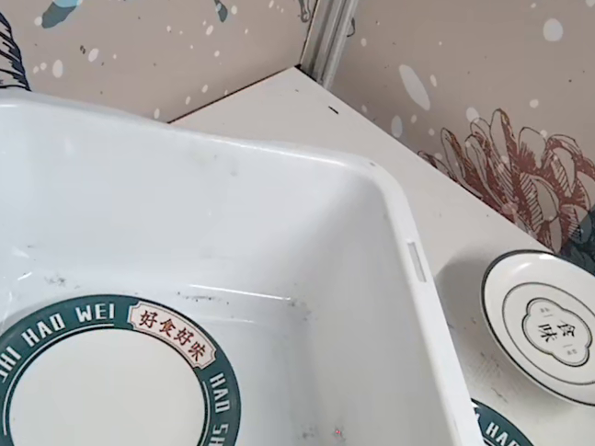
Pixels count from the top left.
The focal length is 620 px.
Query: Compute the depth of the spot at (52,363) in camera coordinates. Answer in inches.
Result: That's 18.0 inches.
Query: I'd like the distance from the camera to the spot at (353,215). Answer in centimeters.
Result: I'd say 50.1 centimeters.
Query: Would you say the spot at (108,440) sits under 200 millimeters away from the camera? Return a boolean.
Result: false
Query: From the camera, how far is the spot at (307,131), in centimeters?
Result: Around 78.3 centimeters.
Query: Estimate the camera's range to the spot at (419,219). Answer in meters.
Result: The spot at (419,219) sits about 0.720 meters away.
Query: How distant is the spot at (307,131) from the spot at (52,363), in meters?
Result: The distance is about 0.428 meters.
